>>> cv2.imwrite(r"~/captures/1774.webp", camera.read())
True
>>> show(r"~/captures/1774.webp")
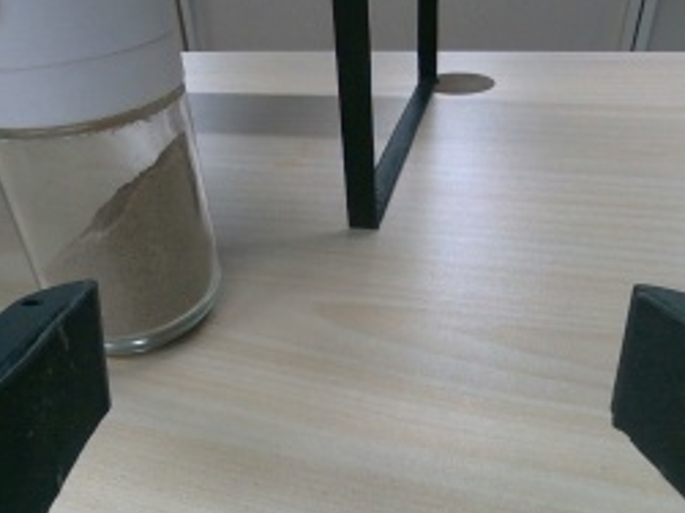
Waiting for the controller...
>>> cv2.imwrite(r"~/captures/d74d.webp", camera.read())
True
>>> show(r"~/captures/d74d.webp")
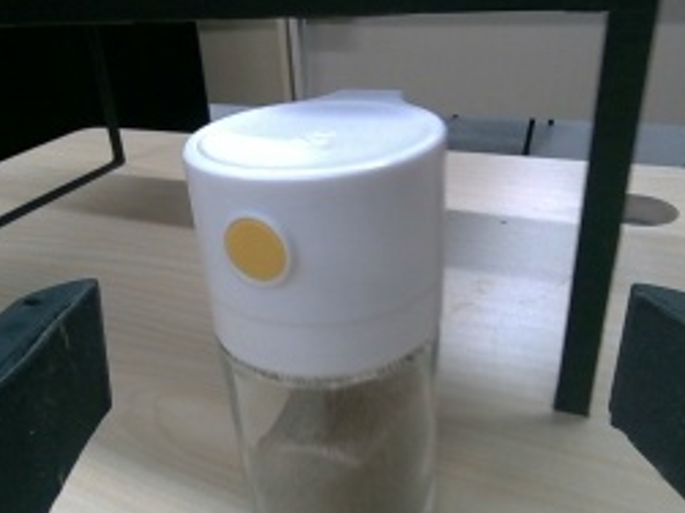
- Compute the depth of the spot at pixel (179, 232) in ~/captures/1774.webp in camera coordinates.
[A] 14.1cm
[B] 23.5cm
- B
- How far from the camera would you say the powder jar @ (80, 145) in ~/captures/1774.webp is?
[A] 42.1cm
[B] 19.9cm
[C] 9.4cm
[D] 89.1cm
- B
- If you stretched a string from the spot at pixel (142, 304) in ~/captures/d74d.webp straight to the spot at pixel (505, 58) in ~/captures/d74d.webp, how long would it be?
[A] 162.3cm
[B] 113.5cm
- B
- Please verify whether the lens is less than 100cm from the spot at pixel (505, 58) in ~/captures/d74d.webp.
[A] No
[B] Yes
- A
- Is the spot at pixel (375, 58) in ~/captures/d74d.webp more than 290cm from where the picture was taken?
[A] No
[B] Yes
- A
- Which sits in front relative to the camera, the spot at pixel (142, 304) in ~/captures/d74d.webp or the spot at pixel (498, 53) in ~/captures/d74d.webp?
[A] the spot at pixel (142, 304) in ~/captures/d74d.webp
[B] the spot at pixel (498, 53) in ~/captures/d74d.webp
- A
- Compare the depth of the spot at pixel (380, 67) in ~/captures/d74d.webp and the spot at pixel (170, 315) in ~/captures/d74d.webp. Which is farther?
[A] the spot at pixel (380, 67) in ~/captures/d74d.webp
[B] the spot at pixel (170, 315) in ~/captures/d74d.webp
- A
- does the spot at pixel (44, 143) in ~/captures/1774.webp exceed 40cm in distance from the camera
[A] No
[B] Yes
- A
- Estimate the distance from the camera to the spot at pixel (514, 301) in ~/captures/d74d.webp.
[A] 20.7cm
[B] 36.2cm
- B
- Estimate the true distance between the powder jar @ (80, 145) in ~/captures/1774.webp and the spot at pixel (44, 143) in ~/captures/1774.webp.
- 1.2cm
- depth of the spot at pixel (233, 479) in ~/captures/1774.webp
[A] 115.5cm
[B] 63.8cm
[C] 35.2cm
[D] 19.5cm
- D
